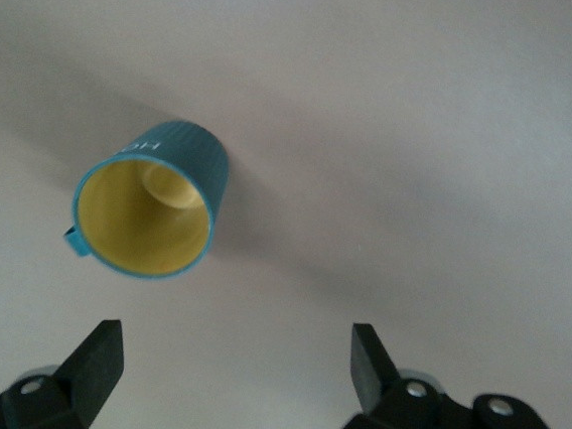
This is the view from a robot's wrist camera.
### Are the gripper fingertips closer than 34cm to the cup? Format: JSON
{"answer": true}

